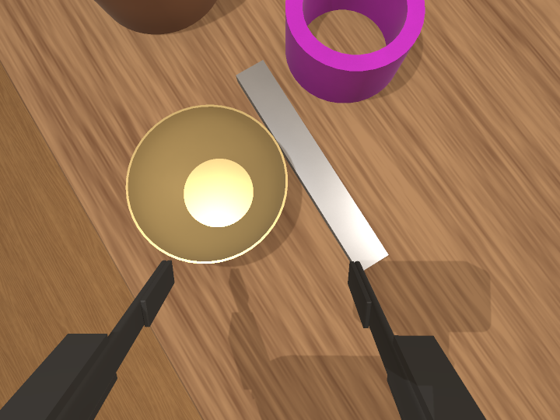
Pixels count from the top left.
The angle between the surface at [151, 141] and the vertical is 17°.
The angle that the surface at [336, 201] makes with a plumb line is 90°.
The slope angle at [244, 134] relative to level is 57°.
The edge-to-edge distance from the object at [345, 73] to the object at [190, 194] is 0.059 m.
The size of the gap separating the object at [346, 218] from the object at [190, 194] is 0.018 m.
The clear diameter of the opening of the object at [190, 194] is 0.110 m.
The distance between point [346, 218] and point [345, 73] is 0.106 m.
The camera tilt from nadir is 8°.
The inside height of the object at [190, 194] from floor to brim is 0.040 m.
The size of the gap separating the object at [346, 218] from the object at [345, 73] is 0.017 m.
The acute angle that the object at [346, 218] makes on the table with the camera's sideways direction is 59°.
